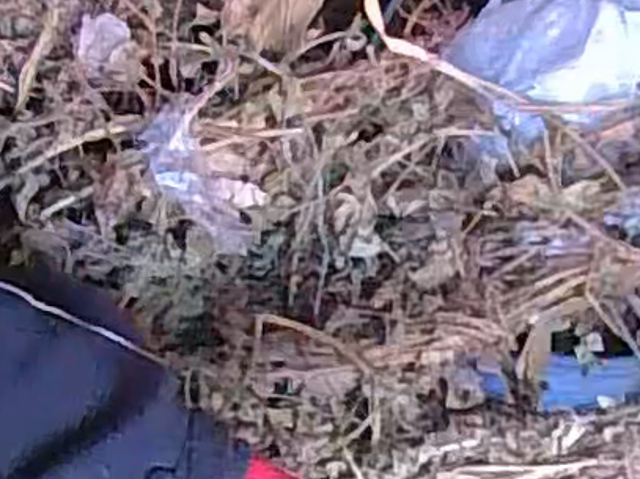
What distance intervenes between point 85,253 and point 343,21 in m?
0.28

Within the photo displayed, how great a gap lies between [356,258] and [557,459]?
19.3 centimetres

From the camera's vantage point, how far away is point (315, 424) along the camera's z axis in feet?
2.35

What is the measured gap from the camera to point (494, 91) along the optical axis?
2.538 feet

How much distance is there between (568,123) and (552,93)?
0.085ft

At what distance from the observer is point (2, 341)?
373 millimetres

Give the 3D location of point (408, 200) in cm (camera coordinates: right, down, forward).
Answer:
(6.2, -2.9, 71.4)

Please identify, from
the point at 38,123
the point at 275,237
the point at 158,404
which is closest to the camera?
the point at 158,404

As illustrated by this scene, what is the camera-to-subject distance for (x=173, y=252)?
2.051ft

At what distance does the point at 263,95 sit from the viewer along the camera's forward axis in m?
0.67

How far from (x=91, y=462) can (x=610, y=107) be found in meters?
0.54

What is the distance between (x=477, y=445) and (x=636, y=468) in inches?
4.11

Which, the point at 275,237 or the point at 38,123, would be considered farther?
the point at 275,237

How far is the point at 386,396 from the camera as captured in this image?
2.359 ft

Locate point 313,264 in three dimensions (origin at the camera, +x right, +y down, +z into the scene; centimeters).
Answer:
(-0.5, 1.7, 69.8)

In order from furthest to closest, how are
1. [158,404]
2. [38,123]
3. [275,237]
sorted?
[275,237], [38,123], [158,404]

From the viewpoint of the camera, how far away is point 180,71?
0.70 metres

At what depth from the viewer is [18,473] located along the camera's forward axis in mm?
357

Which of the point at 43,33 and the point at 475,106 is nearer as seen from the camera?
the point at 43,33

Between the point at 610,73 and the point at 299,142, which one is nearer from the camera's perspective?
the point at 299,142

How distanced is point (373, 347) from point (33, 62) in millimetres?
309

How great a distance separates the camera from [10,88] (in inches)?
25.87

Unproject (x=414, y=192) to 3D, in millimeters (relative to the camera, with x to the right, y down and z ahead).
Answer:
(66, -34, 715)
